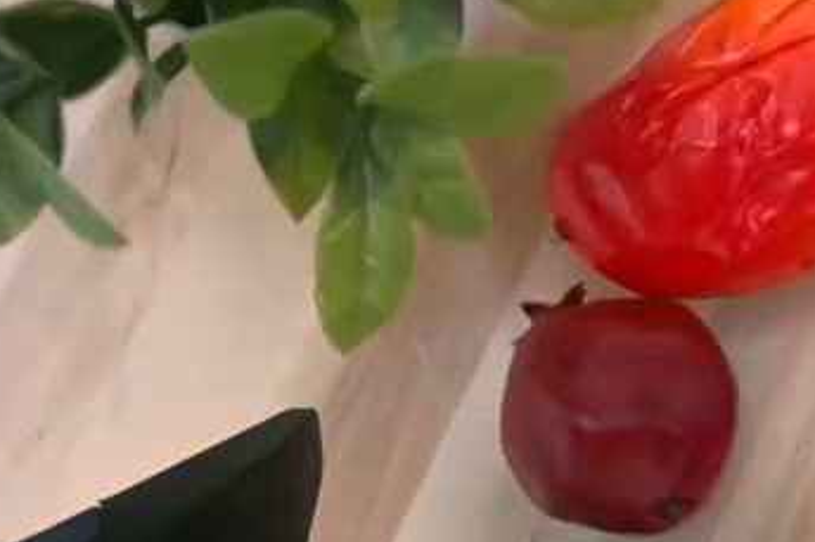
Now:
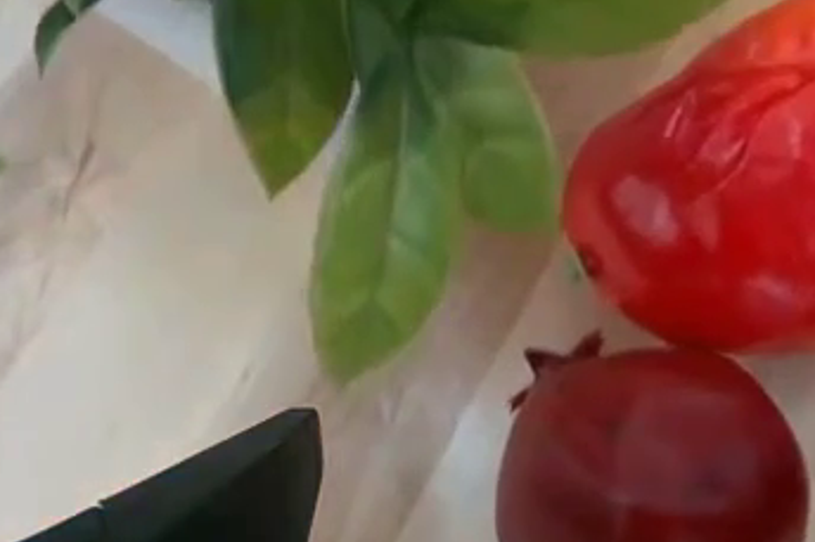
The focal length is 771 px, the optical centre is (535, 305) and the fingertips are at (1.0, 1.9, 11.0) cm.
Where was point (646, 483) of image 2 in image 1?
[600, 408]
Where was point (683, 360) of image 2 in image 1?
[638, 310]
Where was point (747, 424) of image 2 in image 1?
[686, 359]
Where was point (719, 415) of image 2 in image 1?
[661, 353]
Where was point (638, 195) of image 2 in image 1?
[597, 176]
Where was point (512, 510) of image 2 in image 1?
[510, 428]
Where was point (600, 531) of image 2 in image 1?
[568, 445]
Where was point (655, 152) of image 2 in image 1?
[608, 142]
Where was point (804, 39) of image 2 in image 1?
[719, 43]
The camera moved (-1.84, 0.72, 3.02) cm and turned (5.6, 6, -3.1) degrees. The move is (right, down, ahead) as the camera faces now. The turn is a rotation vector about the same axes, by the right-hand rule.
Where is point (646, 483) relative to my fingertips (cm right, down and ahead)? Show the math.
Same point in image 1: (600, 408)
Lens distortion: small
Without the rotation = (600, 408) rotated by (-5.6, -6, 3.1) degrees = (512, 487)
Disparity in x = 512 - 646 = -134 px
Pixels from centre = 512 - 535 = -23 px
Depth = (focal length × move right - pixels from centre × move ahead) / disparity = (771 × (-1.84) - (-23) × 3.02) / (-134) = (-1418.64 - (-69.46)) / (-134) = -1349.18 / (-134) = 10.1 cm
Right of the camera = (x - centre x) × depth / focal length = (646 - 535) × 10.1 / 771 = 1.5 cm
Down from the camera = (y - centre y) × depth / focal length = (483 - 305) × 10.1 / 771 = 2.3 cm
Offset = (right, down, depth) - fingertips = (1.5, 2.3, 10.1) - (1.0, 1.9, 11.0) = (0.5, 0.4, -0.9) cm
Is that point where the fingertips would close? yes
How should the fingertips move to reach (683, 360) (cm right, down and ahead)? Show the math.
Same point in image 1: (638, 310)
Lens distortion: small
Without the rotation = (638, 310) rotated by (-5.6, -6, 3.1) degrees = (555, 389)
Disparity in x = 555 - 683 = -128 px
Pixels from centre = 555 - 535 = 20 px
Depth = (focal length × move right - pixels from centre × move ahead) / disparity = (771 × (-1.84) - 20 × 3.02) / (-128) = (-1418.64 - 60.4) / (-128) = -1479.04 / (-128) = 11.6 cm
Right of the camera = (x - centre x) × depth / focal length = (683 - 535) × 11.6 / 771 = 2.2 cm
Down from the camera = (y - centre y) × depth / focal length = (360 - 305) × 11.6 / 771 = 0.8 cm
Offset = (right, down, depth) - fingertips = (2.2, 0.8, 11.6) - (1.0, 1.9, 11.0) = (1.2, -1.1, 0.6) cm
Is that point where the fingertips would close? maybe
